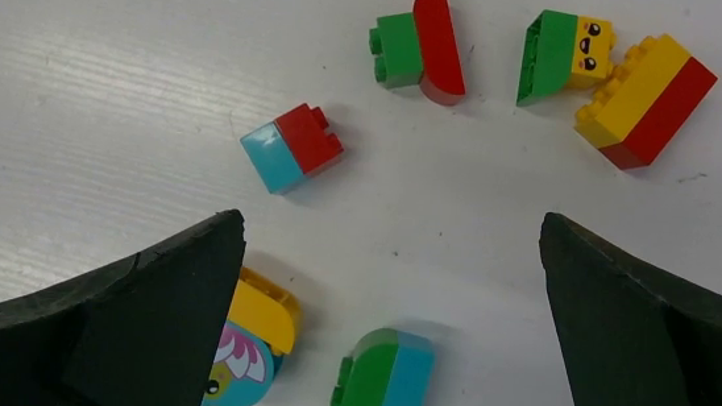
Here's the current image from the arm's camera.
(1) The arm must reach the red-and-cyan brick @ (293, 146), starting from the yellow-and-red brick @ (646, 99); which direction across the image is that, right or left?
Solution: left
(2) In image pixel coordinates, with x growing rightward, does the yellow-and-red brick @ (646, 99) have a smaller x value than the green-and-cyan brick @ (382, 392)?
Solution: no
(3) If the gripper sweeps from the far right of the camera view to the far left, does it pass the red-and-cyan brick @ (293, 146) after or before passing its current position?
Solution: after
